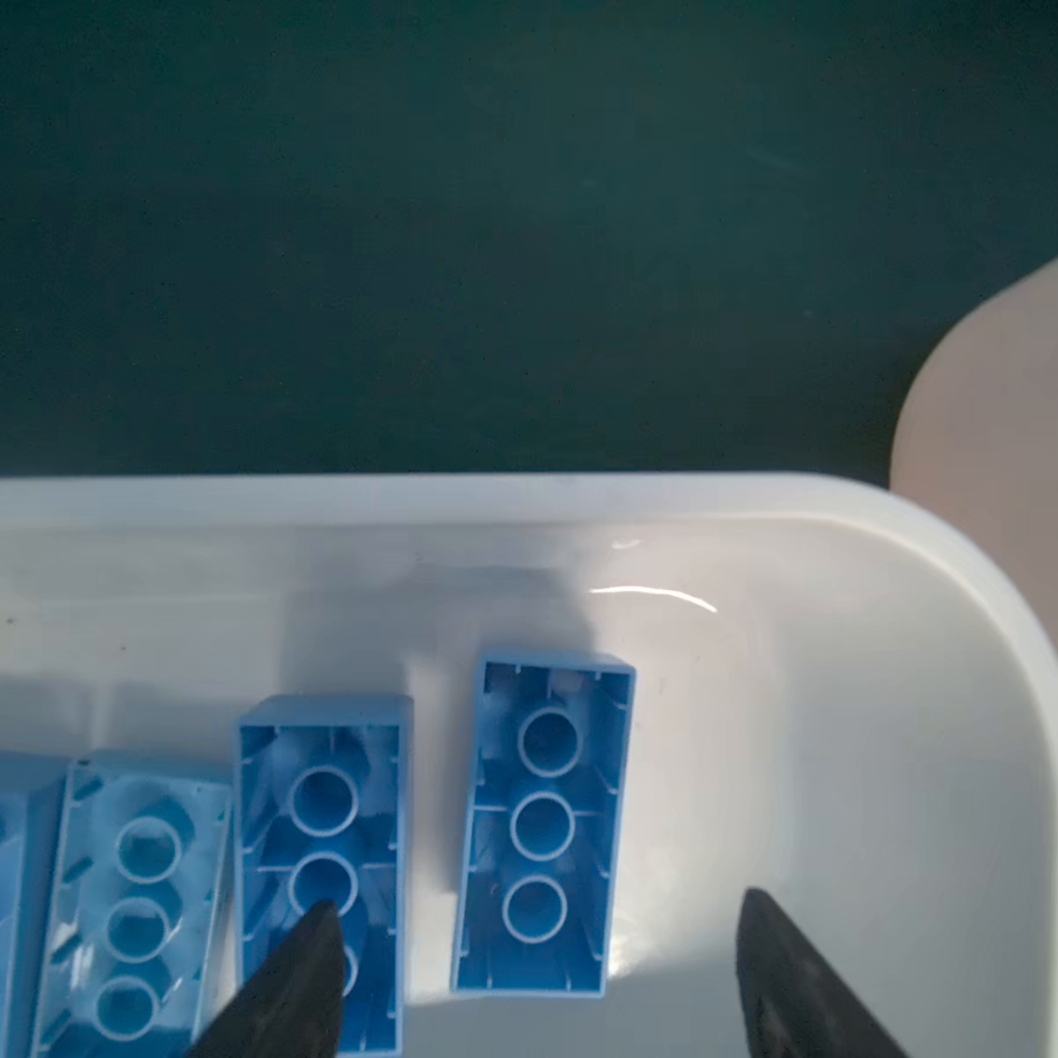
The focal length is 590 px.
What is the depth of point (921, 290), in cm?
14.6
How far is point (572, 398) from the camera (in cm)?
13.9
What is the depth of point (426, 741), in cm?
13.8
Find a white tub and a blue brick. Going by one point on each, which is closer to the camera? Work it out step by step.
White tub: at (1034, 443), depth: about 9.8 cm
Blue brick: at (323, 751), depth: about 11.9 cm
Comparison: 9.8 < 11.9
Answer: white tub
